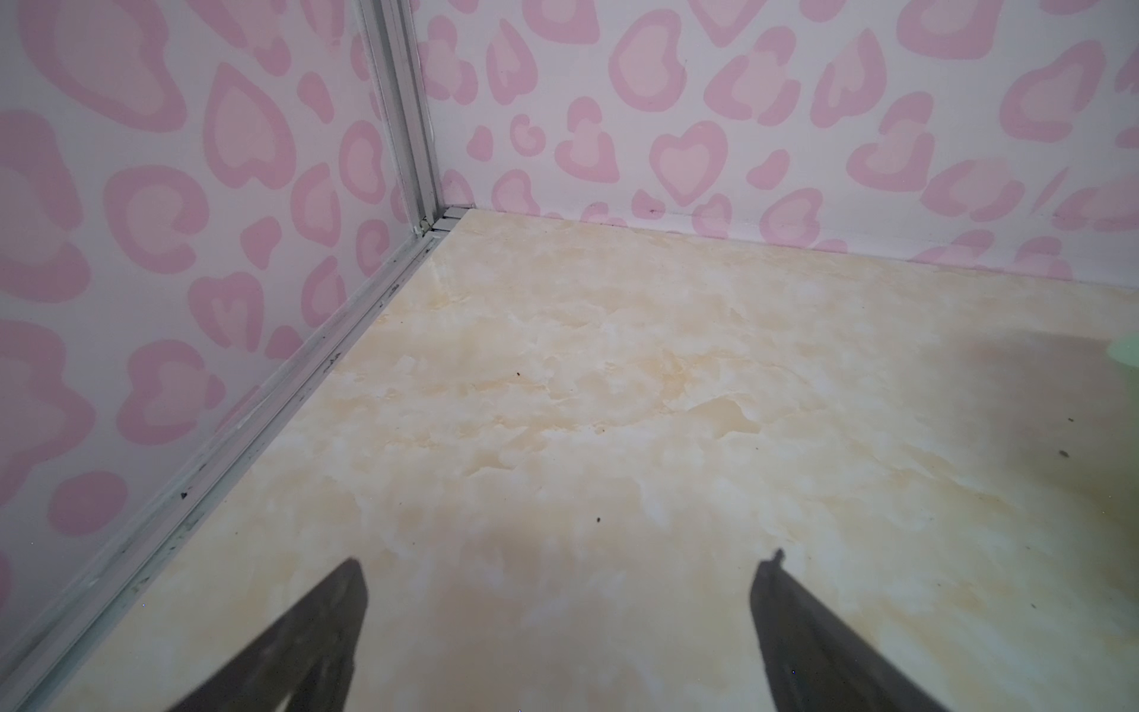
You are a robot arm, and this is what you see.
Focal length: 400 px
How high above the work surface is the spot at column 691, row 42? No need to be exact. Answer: It's 0.14 m up.
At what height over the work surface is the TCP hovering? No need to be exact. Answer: I'd estimate 0.10 m.
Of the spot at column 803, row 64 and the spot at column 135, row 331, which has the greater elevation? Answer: The spot at column 803, row 64 is higher.
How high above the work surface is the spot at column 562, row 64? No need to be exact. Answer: It's 0.12 m up.
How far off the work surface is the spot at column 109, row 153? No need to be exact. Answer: It's 0.12 m up.
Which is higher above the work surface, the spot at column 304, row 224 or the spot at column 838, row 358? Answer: The spot at column 304, row 224 is higher.
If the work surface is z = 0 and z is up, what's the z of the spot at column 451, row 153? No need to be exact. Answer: It's 0.04 m up.
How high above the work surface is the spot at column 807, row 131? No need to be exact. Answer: Its height is 0.09 m.
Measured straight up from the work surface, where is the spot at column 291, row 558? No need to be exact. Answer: It's 0.00 m up.
